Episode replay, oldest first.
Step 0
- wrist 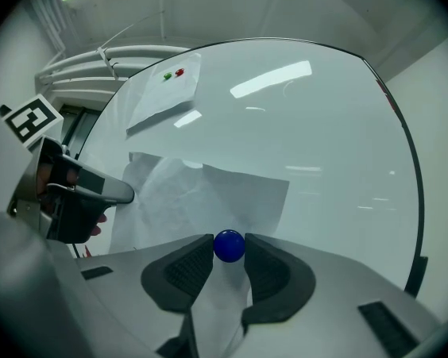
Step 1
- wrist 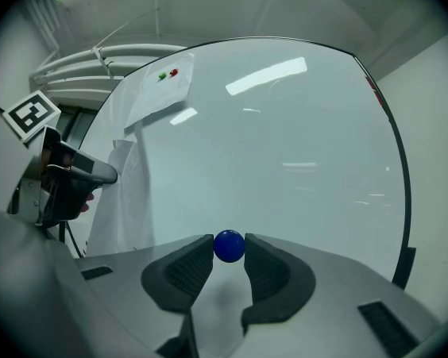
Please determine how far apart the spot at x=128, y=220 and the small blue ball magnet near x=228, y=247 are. 6.8 inches
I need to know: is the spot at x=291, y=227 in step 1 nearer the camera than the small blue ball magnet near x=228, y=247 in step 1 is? no
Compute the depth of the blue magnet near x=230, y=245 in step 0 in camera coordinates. 4.0 inches
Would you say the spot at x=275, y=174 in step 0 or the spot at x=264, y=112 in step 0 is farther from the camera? the spot at x=264, y=112 in step 0
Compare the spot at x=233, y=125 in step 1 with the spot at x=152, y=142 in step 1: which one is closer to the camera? the spot at x=233, y=125 in step 1
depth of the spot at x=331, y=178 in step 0 4.3 inches
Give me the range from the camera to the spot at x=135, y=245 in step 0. 6.1 inches
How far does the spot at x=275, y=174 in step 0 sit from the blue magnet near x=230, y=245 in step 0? 3.5 inches
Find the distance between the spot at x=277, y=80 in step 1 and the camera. 7.2 inches
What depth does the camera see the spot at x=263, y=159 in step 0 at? 5.5 inches
